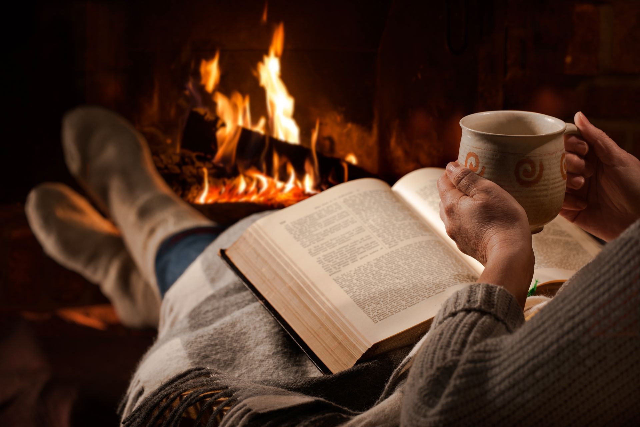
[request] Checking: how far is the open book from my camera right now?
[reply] 78.5 cm
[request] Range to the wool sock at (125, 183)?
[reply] 119.2 cm
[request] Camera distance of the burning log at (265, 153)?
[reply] 120.5 cm
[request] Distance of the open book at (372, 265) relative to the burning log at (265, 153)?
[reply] 46.1 cm
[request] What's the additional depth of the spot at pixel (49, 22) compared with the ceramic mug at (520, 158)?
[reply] 44.0 cm
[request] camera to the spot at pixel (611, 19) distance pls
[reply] 110.3 cm
